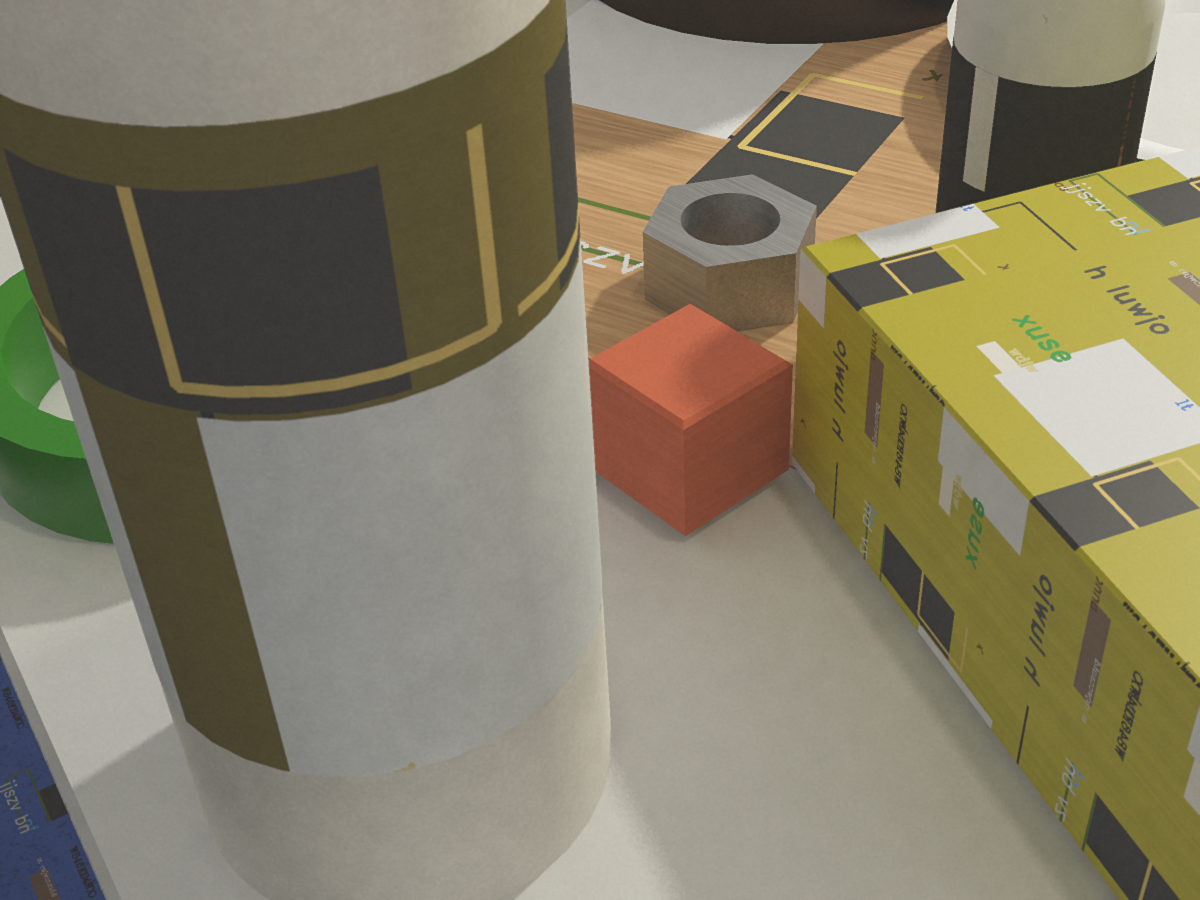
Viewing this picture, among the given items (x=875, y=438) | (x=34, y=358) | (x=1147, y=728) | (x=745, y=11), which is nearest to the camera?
(x=1147, y=728)

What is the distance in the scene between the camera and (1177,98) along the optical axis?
18.35 inches

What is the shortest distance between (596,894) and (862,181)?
0.793 feet

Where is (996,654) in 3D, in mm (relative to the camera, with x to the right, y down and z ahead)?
(70, 36, 283)

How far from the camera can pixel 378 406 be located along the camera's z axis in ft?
0.658

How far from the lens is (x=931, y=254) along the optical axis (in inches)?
12.32

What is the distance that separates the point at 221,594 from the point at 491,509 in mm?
39

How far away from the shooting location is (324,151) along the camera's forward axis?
0.177m

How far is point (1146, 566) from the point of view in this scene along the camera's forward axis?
0.244 meters

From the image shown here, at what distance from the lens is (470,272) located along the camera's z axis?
0.197 meters

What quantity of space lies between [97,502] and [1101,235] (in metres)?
0.212

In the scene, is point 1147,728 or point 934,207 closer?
point 1147,728

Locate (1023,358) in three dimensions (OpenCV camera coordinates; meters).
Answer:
(0.076, -0.016, 0.286)

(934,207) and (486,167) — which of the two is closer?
(486,167)

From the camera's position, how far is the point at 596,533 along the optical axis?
0.845 feet

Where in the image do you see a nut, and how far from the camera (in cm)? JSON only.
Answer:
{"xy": [728, 272], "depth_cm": 38.2}

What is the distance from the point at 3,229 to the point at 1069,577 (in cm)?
32.2

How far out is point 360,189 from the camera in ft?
0.595
